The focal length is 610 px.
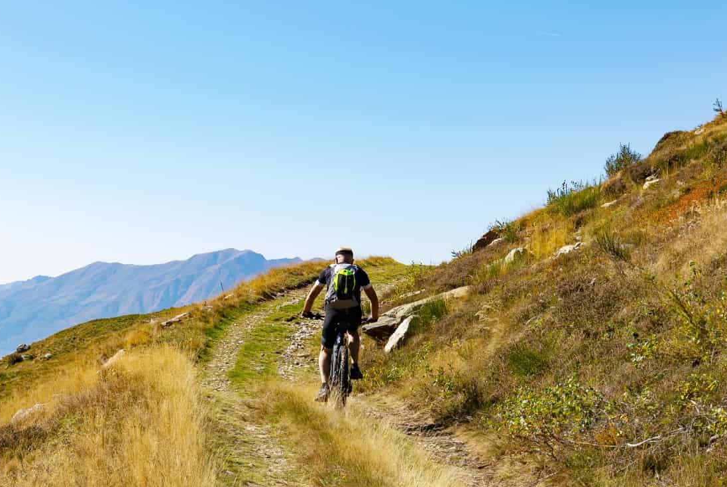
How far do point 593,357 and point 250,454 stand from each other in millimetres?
5942

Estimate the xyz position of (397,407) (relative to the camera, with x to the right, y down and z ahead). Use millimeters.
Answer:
(723, 3708, 13771)

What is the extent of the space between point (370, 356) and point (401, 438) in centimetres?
678

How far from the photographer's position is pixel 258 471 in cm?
894

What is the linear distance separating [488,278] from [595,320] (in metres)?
7.20

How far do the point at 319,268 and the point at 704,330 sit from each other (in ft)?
128

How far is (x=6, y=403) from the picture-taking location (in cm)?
2218

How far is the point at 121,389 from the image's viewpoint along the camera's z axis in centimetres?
1263

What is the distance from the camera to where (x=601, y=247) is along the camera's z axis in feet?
49.0

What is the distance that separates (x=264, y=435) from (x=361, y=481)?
3960mm

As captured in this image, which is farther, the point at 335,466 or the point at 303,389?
the point at 303,389

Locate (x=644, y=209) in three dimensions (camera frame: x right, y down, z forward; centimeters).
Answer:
(741, -85, 1763)

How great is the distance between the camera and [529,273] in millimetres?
16802

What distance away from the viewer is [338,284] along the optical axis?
452 inches

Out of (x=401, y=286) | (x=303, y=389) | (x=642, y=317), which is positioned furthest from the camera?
(x=401, y=286)

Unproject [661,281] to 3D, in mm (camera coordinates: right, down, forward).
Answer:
(5153, 715, 11528)

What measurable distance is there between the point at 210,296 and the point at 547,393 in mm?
31617

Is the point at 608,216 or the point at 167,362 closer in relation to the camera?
the point at 167,362

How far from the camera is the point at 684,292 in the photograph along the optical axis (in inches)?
408

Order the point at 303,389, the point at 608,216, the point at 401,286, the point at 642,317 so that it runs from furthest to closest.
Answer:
the point at 401,286 > the point at 608,216 > the point at 303,389 > the point at 642,317

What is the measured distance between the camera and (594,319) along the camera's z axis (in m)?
11.8

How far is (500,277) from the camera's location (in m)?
18.5
